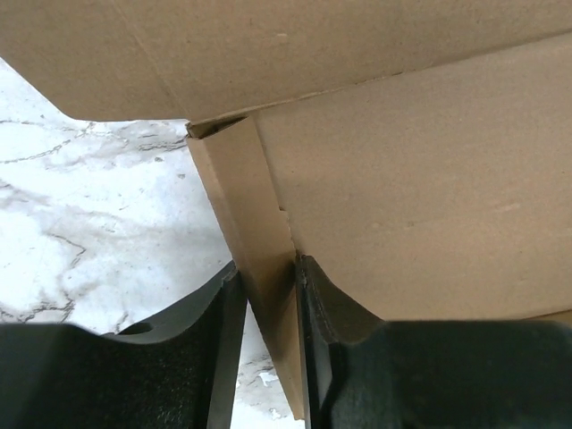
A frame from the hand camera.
(1) How far ahead of your fingertips is the box at [382, 138], counting only the way the gripper faces? Roughly is fine. Tell me briefly.
Solution: 24mm ahead.
(2) What lateral correction lines the TCP up with the box at [382, 138]? Roughly is fine. Tell me briefly.
Solution: Should be 42mm to the right.
